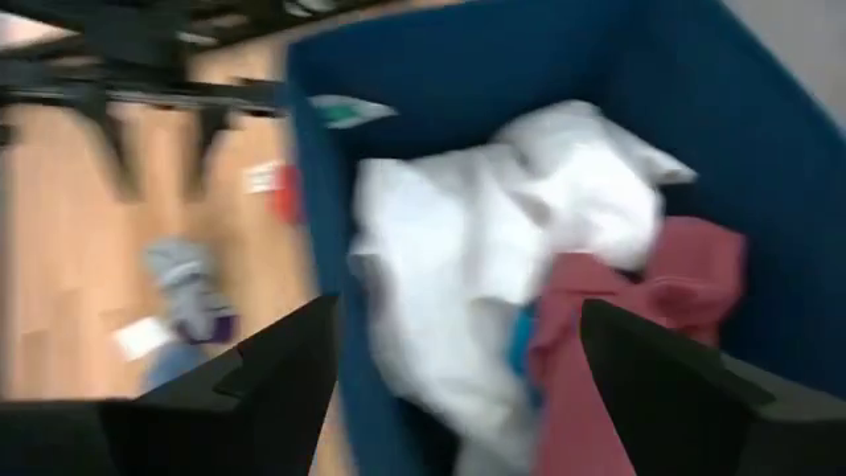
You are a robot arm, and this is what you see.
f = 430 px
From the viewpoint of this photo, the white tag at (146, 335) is 18 inches away.
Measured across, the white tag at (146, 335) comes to 2 inches.
